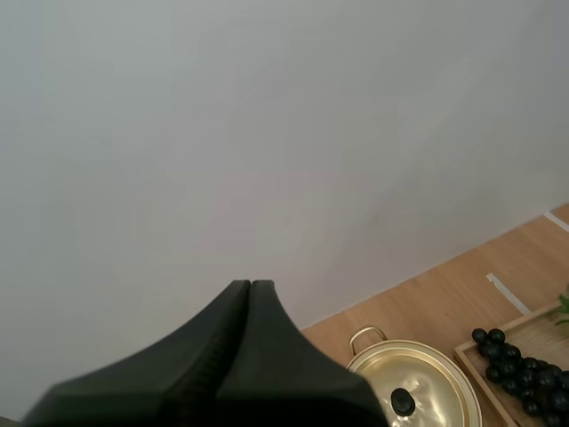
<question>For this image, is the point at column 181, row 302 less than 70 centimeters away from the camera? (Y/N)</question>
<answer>Y.</answer>
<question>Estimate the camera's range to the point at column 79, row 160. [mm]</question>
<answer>About 332 millimeters.</answer>
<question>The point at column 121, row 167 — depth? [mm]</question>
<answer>About 349 millimeters.</answer>
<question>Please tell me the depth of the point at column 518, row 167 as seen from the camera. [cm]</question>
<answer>About 53.4 centimeters.</answer>
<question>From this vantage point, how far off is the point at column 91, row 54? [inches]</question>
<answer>About 11.2 inches.</answer>
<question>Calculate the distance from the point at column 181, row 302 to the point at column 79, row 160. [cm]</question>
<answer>About 24.4 centimeters.</answer>
